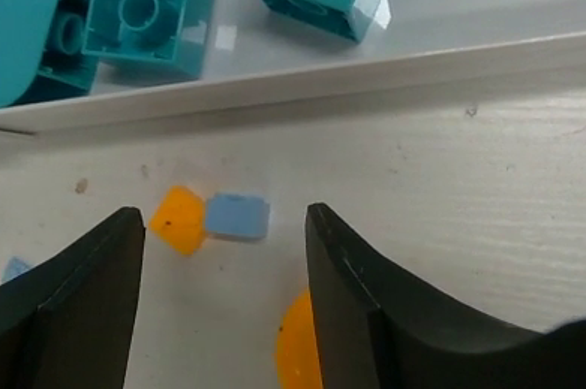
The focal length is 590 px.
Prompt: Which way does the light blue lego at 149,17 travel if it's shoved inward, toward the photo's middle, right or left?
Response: right

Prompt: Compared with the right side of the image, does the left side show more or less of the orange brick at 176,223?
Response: more

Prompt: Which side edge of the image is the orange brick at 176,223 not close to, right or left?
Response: right

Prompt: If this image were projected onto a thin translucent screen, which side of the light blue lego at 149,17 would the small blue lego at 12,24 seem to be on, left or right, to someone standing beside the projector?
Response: left

